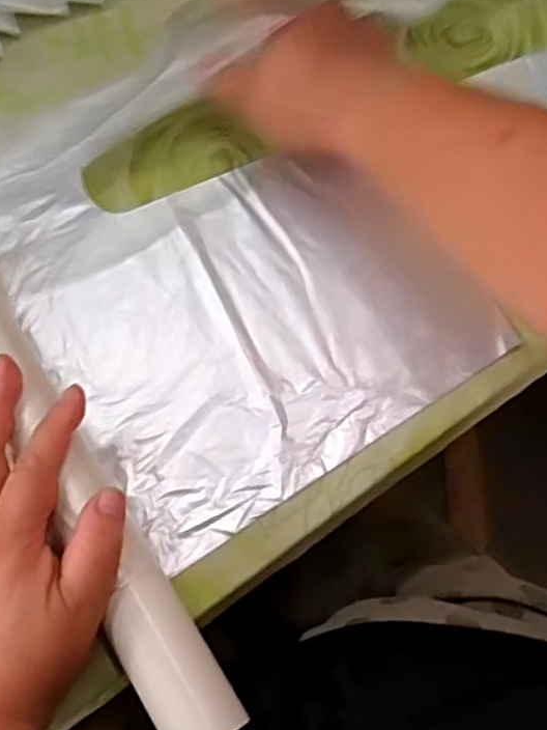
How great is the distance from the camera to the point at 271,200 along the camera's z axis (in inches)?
17.99

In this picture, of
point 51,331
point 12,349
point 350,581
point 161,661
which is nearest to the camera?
point 161,661

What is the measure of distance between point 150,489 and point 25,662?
0.375ft

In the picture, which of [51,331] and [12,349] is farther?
[51,331]

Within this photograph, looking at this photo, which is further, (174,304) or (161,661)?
(174,304)

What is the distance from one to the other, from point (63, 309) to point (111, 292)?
3.1 centimetres

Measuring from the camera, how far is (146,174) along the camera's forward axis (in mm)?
470

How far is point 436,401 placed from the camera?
1.351ft

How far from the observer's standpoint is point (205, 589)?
1.236 ft

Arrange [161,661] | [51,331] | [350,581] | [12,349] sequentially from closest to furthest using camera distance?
[161,661] < [12,349] < [51,331] < [350,581]

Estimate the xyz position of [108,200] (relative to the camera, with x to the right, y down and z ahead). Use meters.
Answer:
(-0.107, -0.106, 0.463)

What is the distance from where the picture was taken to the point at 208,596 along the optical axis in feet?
1.230

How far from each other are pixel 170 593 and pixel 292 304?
0.183 meters

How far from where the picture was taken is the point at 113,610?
1.115 ft

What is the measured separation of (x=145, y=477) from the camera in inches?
15.76

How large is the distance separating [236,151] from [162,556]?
0.260 meters

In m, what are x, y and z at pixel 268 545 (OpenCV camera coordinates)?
(-0.003, 0.099, 0.387)

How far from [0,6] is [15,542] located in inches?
14.56

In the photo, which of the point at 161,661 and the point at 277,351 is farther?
the point at 277,351

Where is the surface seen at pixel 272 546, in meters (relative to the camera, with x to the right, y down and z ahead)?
(-0.001, 0.099, 0.387)

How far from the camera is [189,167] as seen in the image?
0.471 m

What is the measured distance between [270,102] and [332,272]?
10.4 cm

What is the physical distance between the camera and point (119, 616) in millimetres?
340
